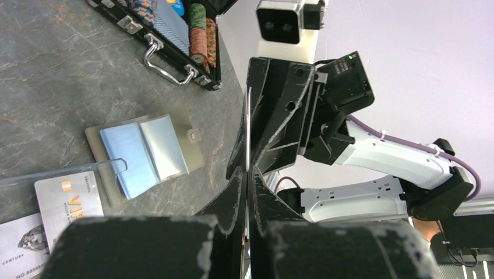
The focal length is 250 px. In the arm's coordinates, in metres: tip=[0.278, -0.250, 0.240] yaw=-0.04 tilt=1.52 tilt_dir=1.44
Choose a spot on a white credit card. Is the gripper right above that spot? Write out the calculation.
White credit card: at (69, 201)
Spot straight below the gripper: (51, 223)
Error right in the picture ≈ 0.007 m
Error up in the picture ≈ 0.023 m
Picture right, in the arm's axes = (cos(yaw), sin(yaw)) = (cos(-0.04), sin(-0.04)) = (0.999, -0.040)
Picture up, in the arm's axes = (-sin(yaw), cos(yaw)) = (0.040, 0.999)
Move = error right × picture right + error up × picture up = 0.007 × (0.999, -0.040) + 0.023 × (0.040, 0.999) = (0.008, 0.023) m
New position = tip + move = (0.278, -0.250) + (0.008, 0.023) = (0.286, -0.227) m
Length of the move = √(0.008² + 0.023²) = 0.024 m
Lined up (within 0.02 m)? 0.024 ≥ 0.02, so no
